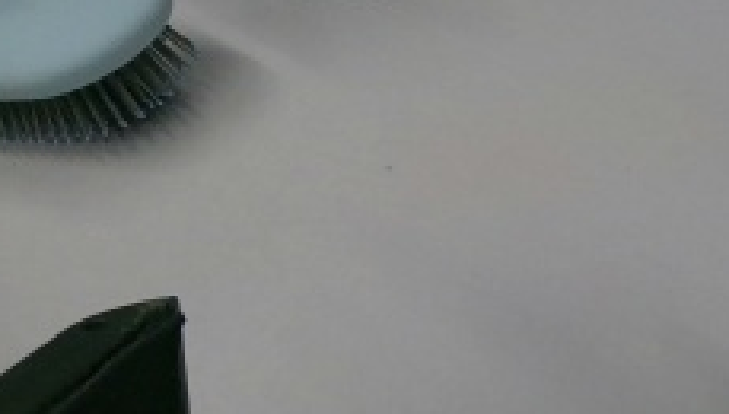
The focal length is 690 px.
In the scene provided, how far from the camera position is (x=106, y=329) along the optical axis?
0.08 meters

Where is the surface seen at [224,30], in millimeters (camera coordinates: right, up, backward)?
(-61, 78, -327)

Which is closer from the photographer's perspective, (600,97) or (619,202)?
(619,202)

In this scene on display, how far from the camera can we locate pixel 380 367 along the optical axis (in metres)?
0.18

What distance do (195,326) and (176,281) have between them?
20mm

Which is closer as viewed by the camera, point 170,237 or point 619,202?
point 619,202

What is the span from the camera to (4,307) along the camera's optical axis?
0.23m

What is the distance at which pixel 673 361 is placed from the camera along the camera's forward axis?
16.2 cm

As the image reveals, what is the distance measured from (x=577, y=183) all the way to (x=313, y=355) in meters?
0.10

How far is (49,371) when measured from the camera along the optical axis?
72 millimetres

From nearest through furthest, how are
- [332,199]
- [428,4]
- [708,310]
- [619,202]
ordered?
[708,310] < [619,202] < [332,199] < [428,4]

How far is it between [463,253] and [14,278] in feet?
0.48

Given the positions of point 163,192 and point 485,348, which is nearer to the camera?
point 485,348

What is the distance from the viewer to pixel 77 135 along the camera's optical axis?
0.925 feet

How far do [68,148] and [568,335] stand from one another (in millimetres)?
206

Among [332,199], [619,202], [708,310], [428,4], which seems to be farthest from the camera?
[428,4]

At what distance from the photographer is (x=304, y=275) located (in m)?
0.21

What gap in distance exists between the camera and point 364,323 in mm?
193

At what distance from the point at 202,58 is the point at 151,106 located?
41 millimetres

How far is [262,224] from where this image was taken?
0.757ft

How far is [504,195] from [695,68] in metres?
0.09

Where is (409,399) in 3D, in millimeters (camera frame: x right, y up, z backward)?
(11, -49, -173)

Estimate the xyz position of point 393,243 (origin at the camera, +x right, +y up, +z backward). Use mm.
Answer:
(9, -11, -212)
